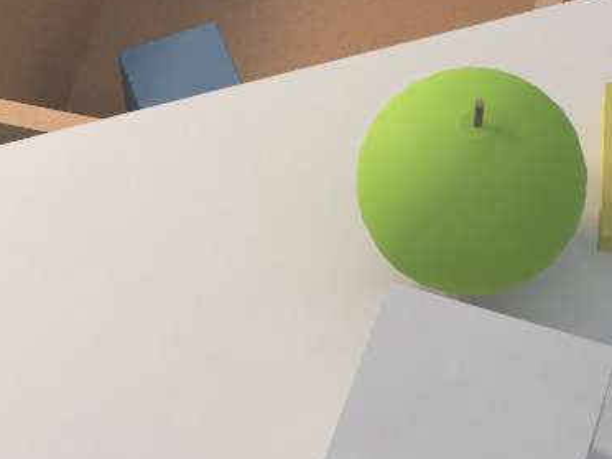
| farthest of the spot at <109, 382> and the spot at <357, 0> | The spot at <357, 0> |
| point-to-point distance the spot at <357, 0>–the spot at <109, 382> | 0.730 meters |
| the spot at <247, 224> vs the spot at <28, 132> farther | The spot at <28, 132> |
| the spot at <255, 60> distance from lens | 1.275 meters |
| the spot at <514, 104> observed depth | 0.574 meters |
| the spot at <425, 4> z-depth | 1.295 meters |
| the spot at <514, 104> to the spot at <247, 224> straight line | 0.096 meters |
